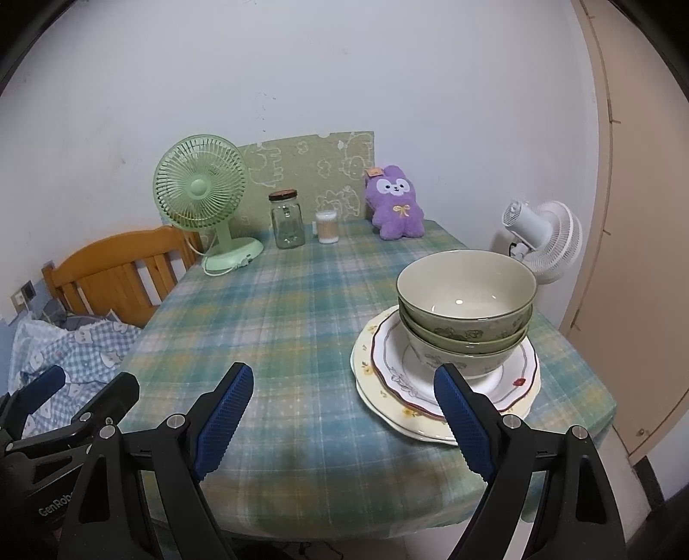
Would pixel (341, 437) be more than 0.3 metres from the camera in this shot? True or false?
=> false
